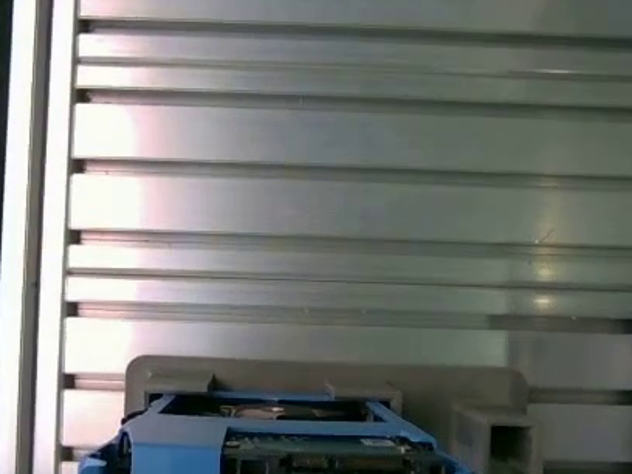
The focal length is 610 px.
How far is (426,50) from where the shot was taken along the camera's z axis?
358 millimetres

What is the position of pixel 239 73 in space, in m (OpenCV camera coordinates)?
(-0.043, -0.091, 0.347)

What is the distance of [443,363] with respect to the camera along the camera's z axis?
0.339 metres

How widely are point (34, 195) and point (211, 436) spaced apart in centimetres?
20.9

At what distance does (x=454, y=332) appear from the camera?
34.2 cm

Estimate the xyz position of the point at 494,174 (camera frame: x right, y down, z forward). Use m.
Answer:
(0.099, -0.034, 0.355)

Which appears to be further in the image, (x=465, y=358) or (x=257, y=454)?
(x=465, y=358)

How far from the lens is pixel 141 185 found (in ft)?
1.100

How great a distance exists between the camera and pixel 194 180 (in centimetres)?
33.8

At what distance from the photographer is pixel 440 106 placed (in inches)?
14.00

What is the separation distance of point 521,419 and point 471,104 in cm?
17.2

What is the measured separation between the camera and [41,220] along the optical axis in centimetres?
33.4

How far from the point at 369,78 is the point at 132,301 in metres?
0.181

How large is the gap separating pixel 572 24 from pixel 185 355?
0.936 ft

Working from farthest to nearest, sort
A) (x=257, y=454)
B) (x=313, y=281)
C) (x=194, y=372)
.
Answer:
(x=313, y=281) → (x=194, y=372) → (x=257, y=454)

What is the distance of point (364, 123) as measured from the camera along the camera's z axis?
1.149 feet

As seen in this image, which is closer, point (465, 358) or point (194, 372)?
point (194, 372)

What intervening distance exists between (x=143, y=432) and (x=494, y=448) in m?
0.209

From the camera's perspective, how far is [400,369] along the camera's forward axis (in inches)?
13.08

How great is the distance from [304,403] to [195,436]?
11.2 cm

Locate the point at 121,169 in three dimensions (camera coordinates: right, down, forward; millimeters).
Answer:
(-108, -37, 337)

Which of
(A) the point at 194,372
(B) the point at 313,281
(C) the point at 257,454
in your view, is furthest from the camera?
(B) the point at 313,281
